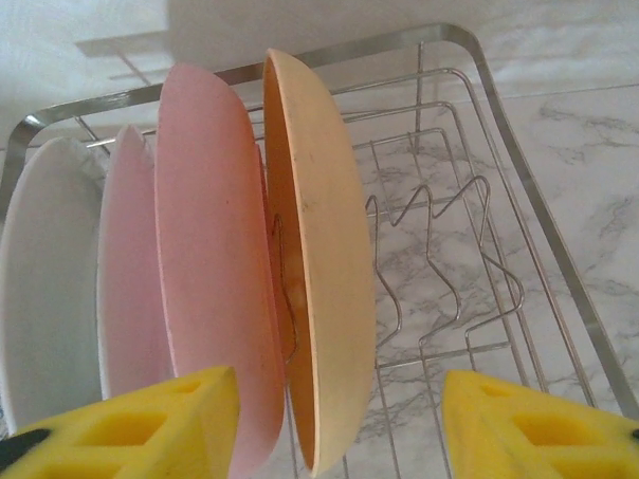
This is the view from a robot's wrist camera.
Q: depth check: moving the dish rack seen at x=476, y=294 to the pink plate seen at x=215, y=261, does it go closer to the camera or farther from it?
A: closer
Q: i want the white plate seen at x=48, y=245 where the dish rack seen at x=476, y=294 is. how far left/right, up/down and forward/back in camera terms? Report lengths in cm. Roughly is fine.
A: right: 22, down: 4, forward: 14
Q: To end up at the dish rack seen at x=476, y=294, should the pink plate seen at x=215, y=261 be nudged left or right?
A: right
